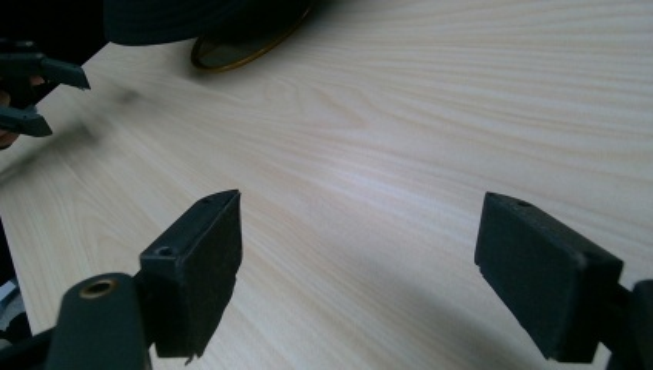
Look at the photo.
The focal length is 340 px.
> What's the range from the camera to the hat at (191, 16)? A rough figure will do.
26 cm
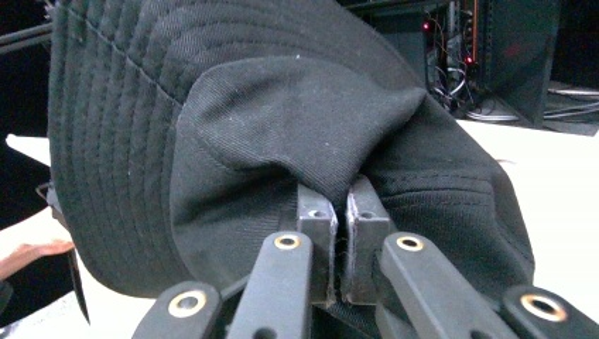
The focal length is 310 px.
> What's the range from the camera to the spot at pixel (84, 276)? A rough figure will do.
46 cm
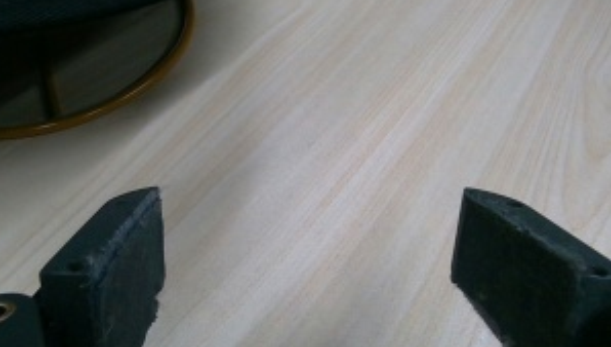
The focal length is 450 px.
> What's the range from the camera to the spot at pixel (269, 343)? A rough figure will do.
14 cm
